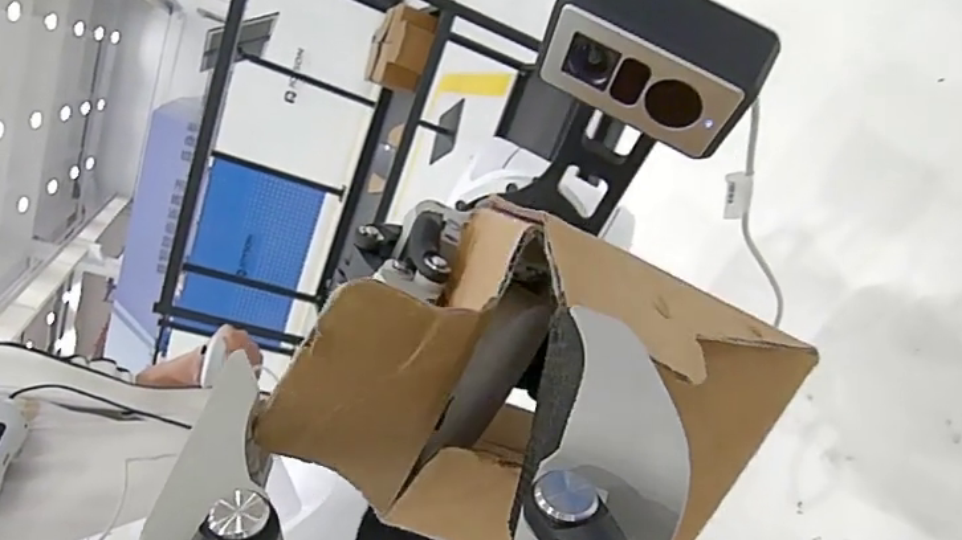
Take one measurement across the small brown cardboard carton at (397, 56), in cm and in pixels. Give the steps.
Physical span ≈ 18.6 cm
Endpoints: (387, 88), (414, 7)
Span in the image = √((414 - 387)² + (88 - 7)²) = 85 px
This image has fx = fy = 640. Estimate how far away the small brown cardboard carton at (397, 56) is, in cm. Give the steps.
Distance from the camera = focal length · physical span / span in the image = 640 · 18.6 / 85 = 140.0 cm
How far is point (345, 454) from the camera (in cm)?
15.0
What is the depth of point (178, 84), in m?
5.51
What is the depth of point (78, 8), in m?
5.39
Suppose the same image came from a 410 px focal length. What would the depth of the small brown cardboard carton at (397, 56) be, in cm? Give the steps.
Distance from the camera = focal length · physical span / span in the image = 410 · 18.6 / 85 = 89.7 cm
